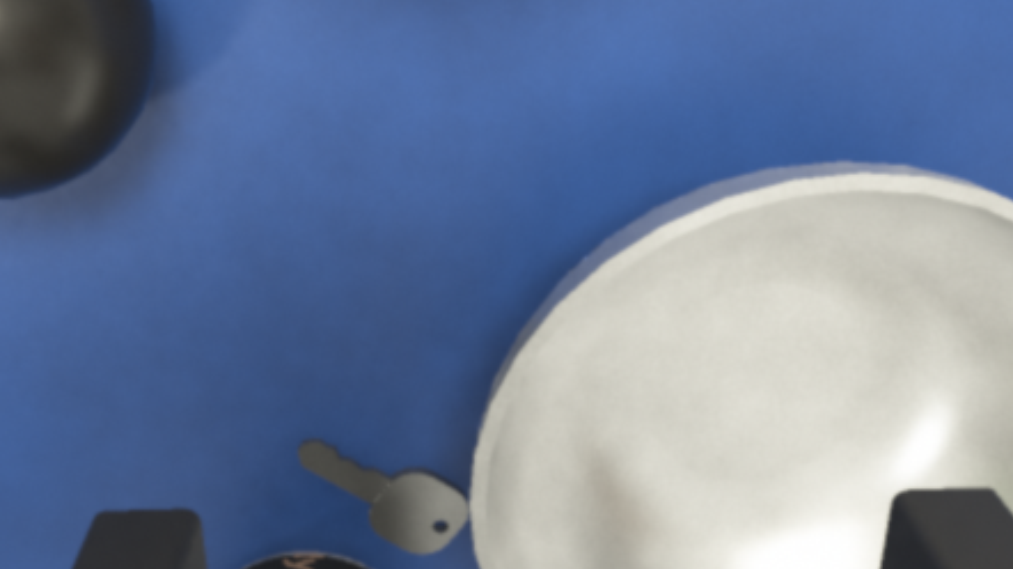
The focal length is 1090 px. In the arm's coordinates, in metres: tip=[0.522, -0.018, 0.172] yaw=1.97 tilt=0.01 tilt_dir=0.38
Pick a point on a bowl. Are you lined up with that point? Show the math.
Bowl: at (791, 441)
Going straight down, the gripper lands at: (478, 111)
Error right in the picture ≈ 0.073 m
Error up in the picture ≈ -0.081 m
Picture right, in the arm's axes = (cos(yaw), sin(yaw)) = (cos(1.97), sin(1.97)) = (-0.389, 0.921)
Picture up, in the arm's axes = (-sin(yaw), cos(yaw)) = (-0.921, -0.389)
Move = error right · picture right + error up · picture up = 0.073 · (-0.389, 0.921) + (-0.081) · (-0.921, -0.389) = (0.046, 0.099) m
New position = tip + move = (0.522, -0.018) + (0.046, 0.099) = (0.568, 0.081) m
Length of the move = √(0.046² + 0.099²) = 0.109 m
Lined up (within 0.02 m)? 0.109 ≥ 0.02, so no
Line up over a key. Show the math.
Key: at (395, 496)
Going straight down, the gripper lands at: (478, 111)
Error right in the picture ≈ -0.020 m
Error up in the picture ≈ -0.095 m
Picture right, in the arm's axes = (cos(yaw), sin(yaw)) = (cos(1.97), sin(1.97)) = (-0.389, 0.921)
Picture up, in the arm's axes = (-sin(yaw), cos(yaw)) = (-0.921, -0.389)
Move = error right · picture right + error up · picture up = -0.020 · (-0.389, 0.921) + (-0.095) · (-0.921, -0.389) = (0.095, 0.019) m
New position = tip + move = (0.522, -0.018) + (0.095, 0.019) = (0.617, 0.001) m
Length of the move = √(0.095² + 0.019²) = 0.097 m
Lined up to begin with (within 0.02 m)? 0.097 ≥ 0.02, so no
